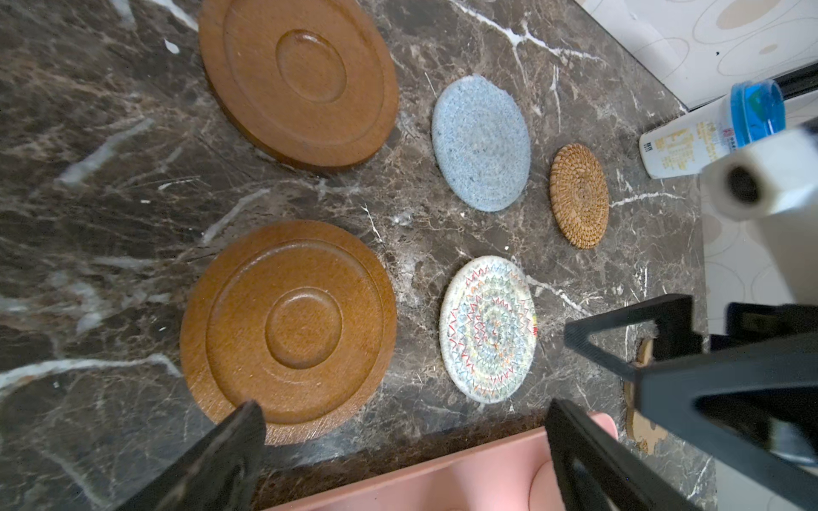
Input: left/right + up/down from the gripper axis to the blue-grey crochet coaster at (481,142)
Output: Right 6.2 cm; up 5.9 cm.
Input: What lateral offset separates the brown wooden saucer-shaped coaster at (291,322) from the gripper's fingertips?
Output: Left 6.2 cm.
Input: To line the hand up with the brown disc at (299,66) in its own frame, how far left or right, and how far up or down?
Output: Left 6.1 cm; up 10.4 cm.
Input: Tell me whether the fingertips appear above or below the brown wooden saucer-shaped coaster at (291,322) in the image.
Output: Below.
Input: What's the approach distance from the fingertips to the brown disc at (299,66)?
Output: Roughly 13.1 cm.
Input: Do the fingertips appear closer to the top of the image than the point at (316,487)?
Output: Yes.
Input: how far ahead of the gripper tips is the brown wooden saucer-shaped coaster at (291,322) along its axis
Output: Roughly 6.1 cm.
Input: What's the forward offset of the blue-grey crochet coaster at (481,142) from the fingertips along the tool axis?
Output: Roughly 18.5 cm.
